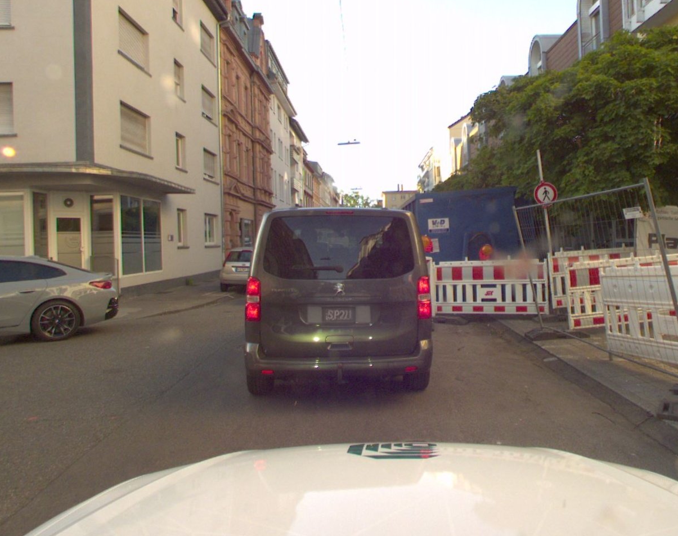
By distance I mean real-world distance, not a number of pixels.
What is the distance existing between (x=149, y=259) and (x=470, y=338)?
12545 mm

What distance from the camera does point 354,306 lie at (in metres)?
5.20

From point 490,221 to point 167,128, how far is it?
42.6ft

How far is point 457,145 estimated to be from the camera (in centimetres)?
5693

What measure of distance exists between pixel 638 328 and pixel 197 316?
9.03 meters

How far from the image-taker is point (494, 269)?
32.6ft

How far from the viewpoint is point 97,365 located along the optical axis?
7.42 meters

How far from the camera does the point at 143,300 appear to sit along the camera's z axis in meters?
16.1

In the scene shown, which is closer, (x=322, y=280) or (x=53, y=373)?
(x=322, y=280)

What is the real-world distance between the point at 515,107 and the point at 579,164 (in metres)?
2.04

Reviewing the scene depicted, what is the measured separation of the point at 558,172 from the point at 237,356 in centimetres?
715

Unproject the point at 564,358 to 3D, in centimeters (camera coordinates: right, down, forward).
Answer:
(282, 110, 664)

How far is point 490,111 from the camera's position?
11.5 metres

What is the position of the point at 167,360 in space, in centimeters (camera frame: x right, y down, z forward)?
(-222, 118, 750)

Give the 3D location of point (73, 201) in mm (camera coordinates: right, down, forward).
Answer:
(-7257, -1860, 15708)

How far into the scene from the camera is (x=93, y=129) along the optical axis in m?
14.6

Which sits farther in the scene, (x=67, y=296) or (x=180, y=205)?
(x=180, y=205)

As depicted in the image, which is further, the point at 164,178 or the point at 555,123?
the point at 164,178

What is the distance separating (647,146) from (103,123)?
13.3 meters

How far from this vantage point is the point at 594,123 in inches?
397

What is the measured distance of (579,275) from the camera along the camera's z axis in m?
7.91

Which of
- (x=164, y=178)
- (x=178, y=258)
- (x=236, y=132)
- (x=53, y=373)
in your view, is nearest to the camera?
(x=53, y=373)

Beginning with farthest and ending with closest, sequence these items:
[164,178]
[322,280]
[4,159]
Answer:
[164,178] → [4,159] → [322,280]
